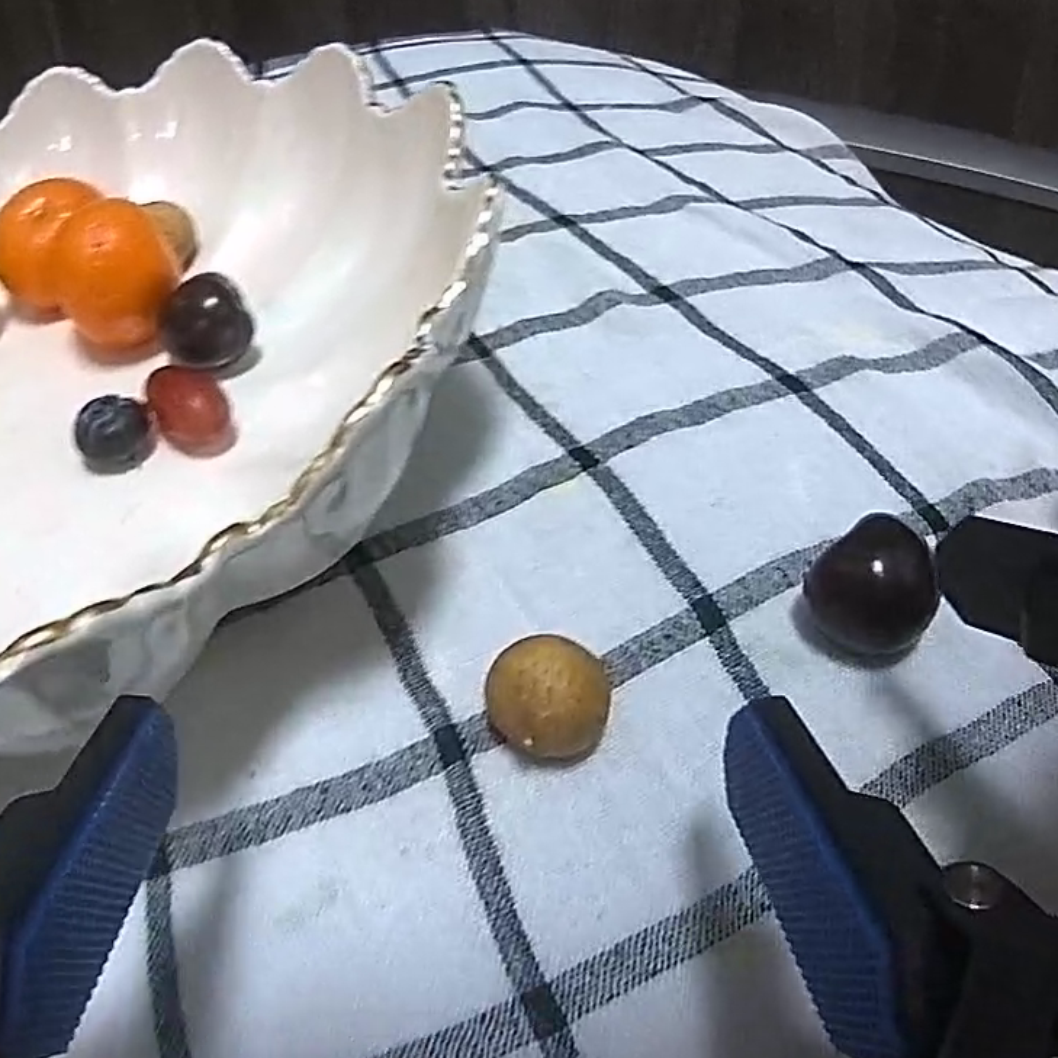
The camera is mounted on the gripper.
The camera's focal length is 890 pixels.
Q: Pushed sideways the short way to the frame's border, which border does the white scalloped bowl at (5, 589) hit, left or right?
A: left
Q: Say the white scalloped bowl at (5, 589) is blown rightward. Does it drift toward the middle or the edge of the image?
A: the middle
